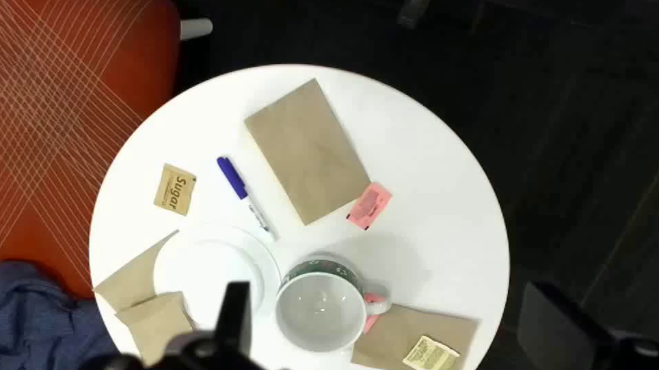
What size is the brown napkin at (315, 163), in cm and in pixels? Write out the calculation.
Real size ~ 16.1 cm
Opposite edges: (279, 99), (339, 207)
Size in pixels = sqrt((339 - 279)**2 + (207 - 99)**2) = 124 px
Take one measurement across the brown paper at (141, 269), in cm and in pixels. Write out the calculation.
Real size ~ 5.0 cm
Opposite edges: (133, 258), (153, 285)
Size in pixels = sqrt((153 - 133)**2 + (285 - 258)**2) = 34 px
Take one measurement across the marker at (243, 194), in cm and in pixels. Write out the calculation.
Real size ~ 12.3 cm
Opposite edges: (220, 157), (268, 233)
Size in pixels = sqrt((268 - 220)**2 + (233 - 157)**2) = 90 px
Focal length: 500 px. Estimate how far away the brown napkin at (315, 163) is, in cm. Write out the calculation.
Depth = focal length * real size / size in pixels = 500 * 16.1 / 124 = 64.9 cm
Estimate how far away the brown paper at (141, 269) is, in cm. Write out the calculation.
Depth = focal length * real size / size in pixels = 500 * 5.0 / 34 = 73.5 cm
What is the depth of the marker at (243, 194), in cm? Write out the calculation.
Depth = focal length * real size / size in pixels = 500 * 12.3 / 90 = 68.3 cm
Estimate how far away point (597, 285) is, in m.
1.48
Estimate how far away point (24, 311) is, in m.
1.03
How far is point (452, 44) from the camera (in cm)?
130.4
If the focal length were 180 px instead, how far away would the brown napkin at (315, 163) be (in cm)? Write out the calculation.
Depth = focal length * real size / size in pixels = 180 * 16.1 / 124 = 23.4 cm
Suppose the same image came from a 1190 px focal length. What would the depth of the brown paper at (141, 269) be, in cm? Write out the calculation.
Depth = focal length * real size / size in pixels = 1190 * 5.0 / 34 = 175.0 cm
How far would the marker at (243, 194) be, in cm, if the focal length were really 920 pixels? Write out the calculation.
Depth = focal length * real size / size in pixels = 920 * 12.3 / 90 = 125.7 cm
